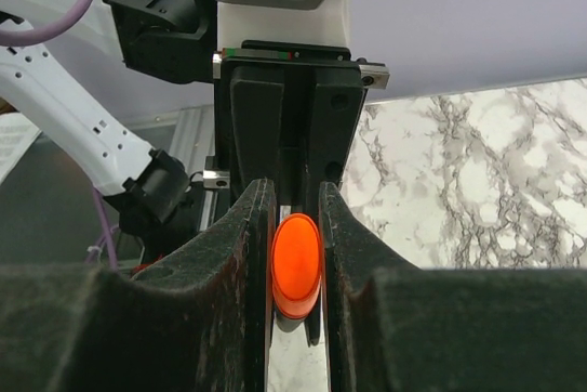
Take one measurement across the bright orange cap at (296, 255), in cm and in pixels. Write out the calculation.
True span ~ 3.1 cm
Edge pixels: (296, 213), (296, 318)
Apparent span = 318 - 213 = 105 px
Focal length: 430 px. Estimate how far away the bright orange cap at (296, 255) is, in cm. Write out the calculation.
Distance from the camera = focal length * true span / apparent span = 430 * 3.1 / 105 = 12.7 cm
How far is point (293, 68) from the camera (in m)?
0.180
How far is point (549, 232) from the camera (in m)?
0.516
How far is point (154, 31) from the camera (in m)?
0.268
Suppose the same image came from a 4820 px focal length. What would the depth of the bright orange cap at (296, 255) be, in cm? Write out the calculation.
Distance from the camera = focal length * true span / apparent span = 4820 * 3.1 / 105 = 142.3 cm
